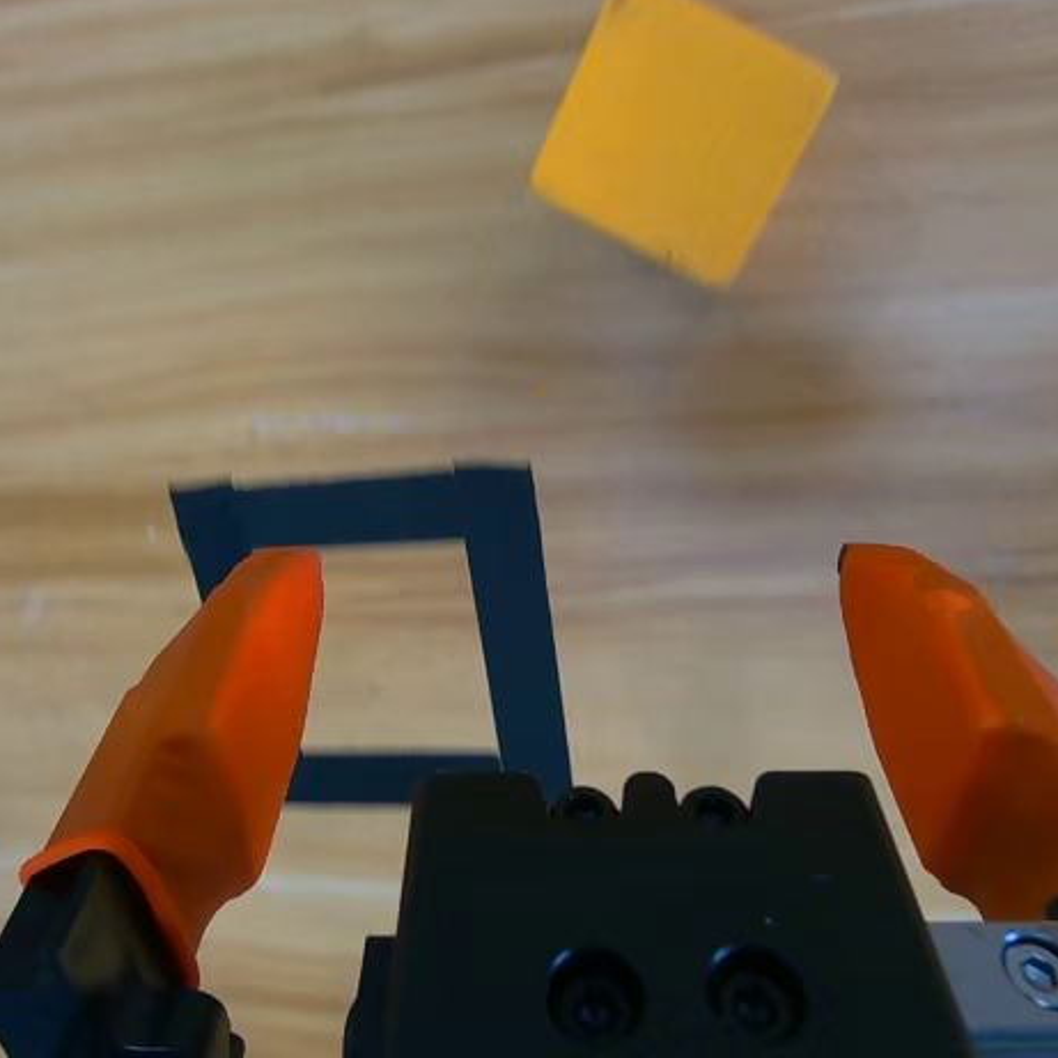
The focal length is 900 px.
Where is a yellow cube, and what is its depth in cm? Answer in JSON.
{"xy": [687, 118], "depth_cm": 14.8}
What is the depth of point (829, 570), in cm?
21.1
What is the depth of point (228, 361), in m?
0.227
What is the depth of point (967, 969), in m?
0.073
